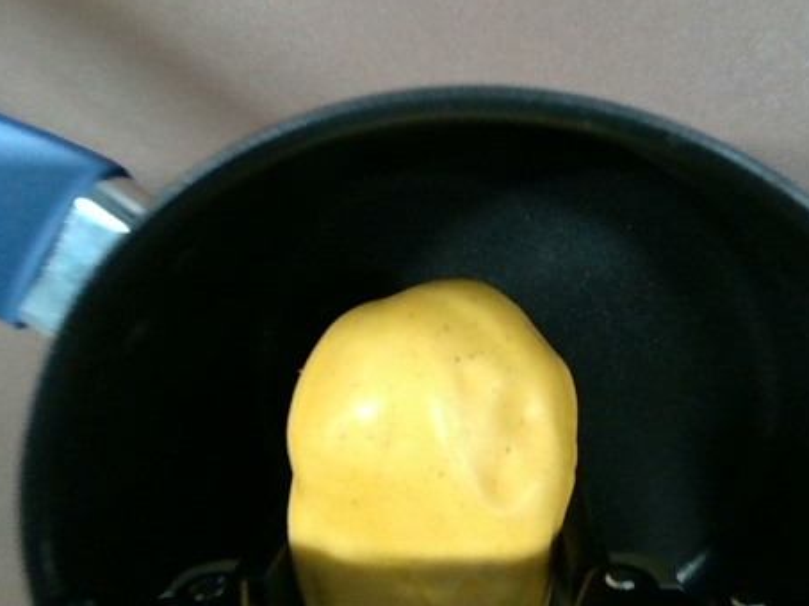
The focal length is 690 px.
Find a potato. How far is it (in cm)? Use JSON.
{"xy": [432, 507], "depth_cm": 12.0}
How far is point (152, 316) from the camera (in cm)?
13.8
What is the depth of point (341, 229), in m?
0.19
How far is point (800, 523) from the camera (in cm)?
17.0
